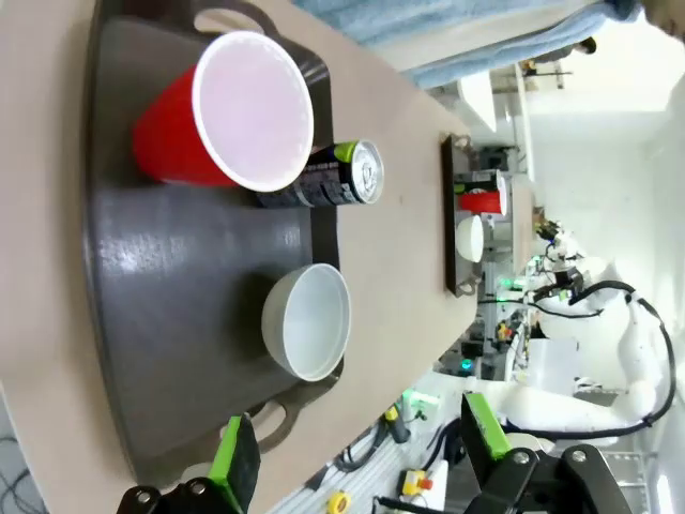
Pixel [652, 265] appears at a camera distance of 409.2 cm.
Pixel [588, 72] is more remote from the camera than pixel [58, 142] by 271.3 cm.
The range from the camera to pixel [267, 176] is 23.0 cm.
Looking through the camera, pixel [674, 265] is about 384.7 cm away.
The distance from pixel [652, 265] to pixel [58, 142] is 588.6 cm.
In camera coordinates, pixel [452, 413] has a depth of 103.1 cm.
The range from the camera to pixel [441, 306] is 86.4 cm.
